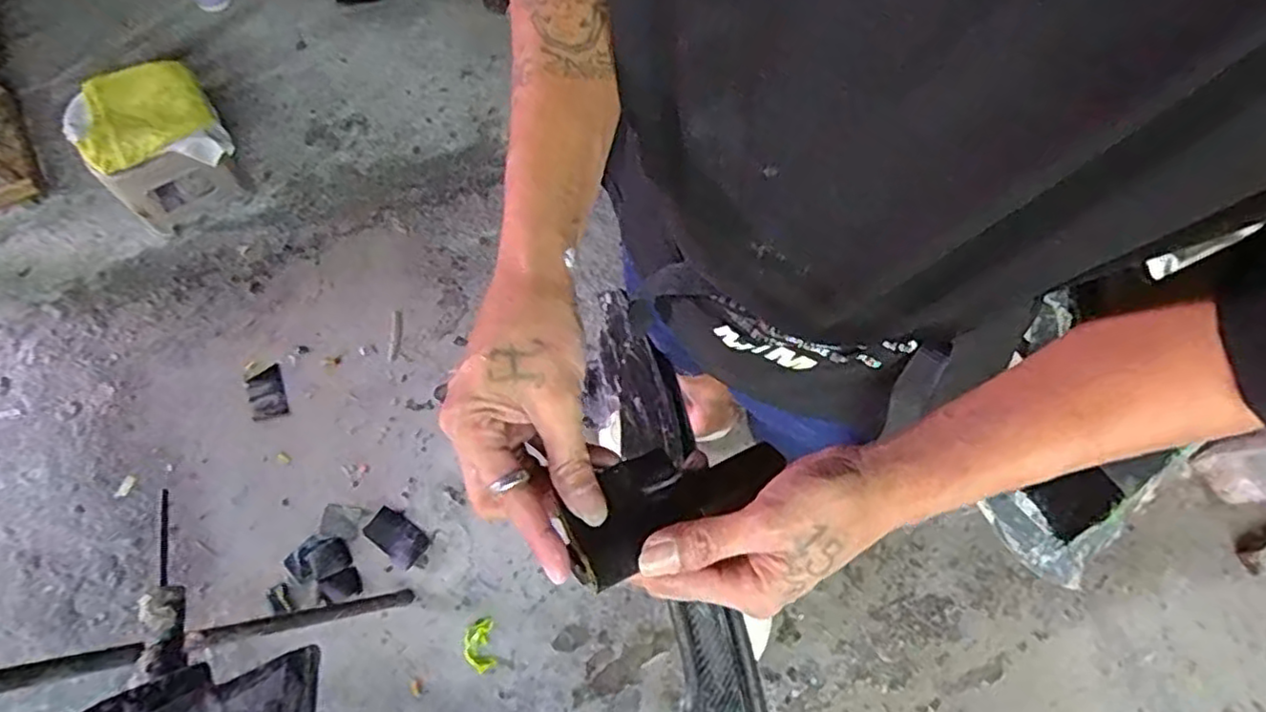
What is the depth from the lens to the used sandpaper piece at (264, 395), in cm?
139.4
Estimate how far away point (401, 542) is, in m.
1.302
